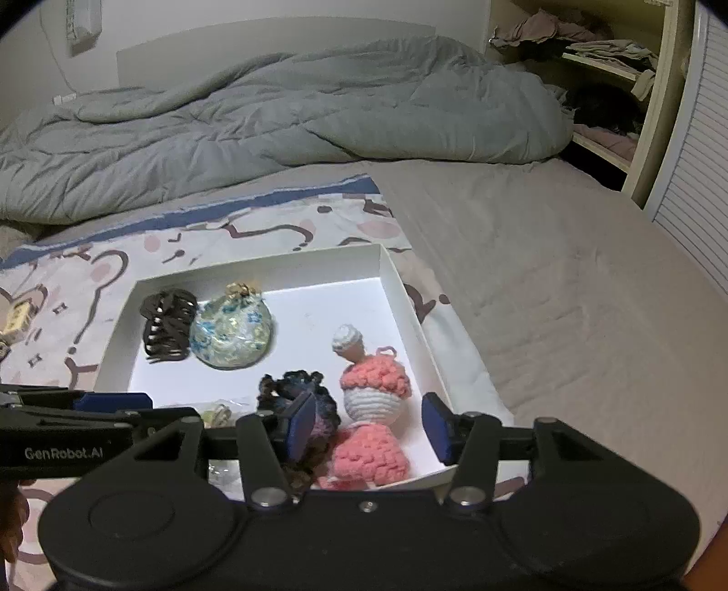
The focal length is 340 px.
Question: Is the separation between the doll near (x=371, y=409) and the camera under 0.1m?
Answer: no

Question: Is the separation between the point at (x=346, y=112) and the camera under 0.4m?
Answer: no

Question: Is the separation between the point at (x=268, y=173) and the camera under 0.46m?
Answer: no

Question: Is the separation between the point at (x=102, y=153) and the camera under 0.2m?
Answer: no

Question: Is the separation between the rumpled grey duvet near (x=273, y=123) and the camera under 1.1m?
Answer: yes

Question: Is the separation between the point at (x=483, y=305) and the camera under 0.7m?
Answer: yes

Question: Which one's further back, the plain taupe sheet near (x=569, y=291) or the point at (x=452, y=177)?
Answer: In terms of distance to the camera, between the plain taupe sheet near (x=569, y=291) and the point at (x=452, y=177) the larger belongs to the point at (x=452, y=177).

